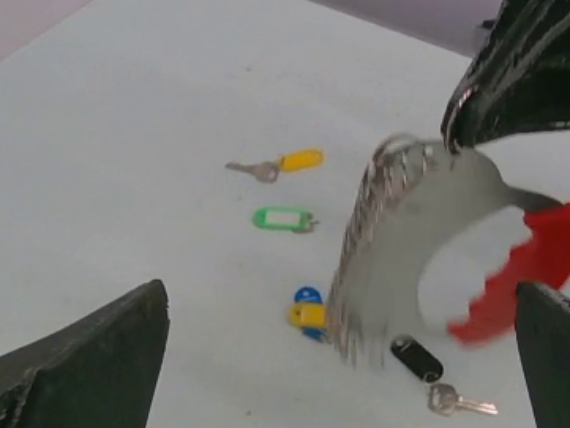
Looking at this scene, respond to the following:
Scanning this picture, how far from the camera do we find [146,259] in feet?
1.771

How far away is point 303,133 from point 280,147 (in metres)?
0.034

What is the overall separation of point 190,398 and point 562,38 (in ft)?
1.198

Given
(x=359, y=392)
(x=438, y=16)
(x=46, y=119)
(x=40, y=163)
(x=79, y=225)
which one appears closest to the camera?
(x=359, y=392)

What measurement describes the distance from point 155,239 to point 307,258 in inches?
5.27

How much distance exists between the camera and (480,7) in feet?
2.576

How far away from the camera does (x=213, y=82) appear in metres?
0.698

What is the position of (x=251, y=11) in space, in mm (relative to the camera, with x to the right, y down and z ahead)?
(-41, -257, 795)

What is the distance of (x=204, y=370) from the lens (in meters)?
0.475

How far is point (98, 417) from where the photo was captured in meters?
0.111

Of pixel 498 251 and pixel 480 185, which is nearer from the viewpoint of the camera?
pixel 480 185

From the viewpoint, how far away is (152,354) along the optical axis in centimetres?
14.1

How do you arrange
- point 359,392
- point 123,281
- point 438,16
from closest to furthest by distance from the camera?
1. point 359,392
2. point 123,281
3. point 438,16

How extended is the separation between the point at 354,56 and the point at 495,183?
57.3cm

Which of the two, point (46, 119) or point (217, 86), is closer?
point (46, 119)

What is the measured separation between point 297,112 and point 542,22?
0.488 meters

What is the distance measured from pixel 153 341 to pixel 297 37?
670mm

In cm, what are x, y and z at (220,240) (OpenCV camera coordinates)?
(-5.6, 2.4, 55.7)

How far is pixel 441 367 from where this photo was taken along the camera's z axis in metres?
0.475

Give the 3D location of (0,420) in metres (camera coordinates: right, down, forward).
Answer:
(-0.036, 0.026, 0.081)

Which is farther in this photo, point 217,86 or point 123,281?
point 217,86

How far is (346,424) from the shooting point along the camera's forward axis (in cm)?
44.9

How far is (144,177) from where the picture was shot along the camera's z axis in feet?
1.974
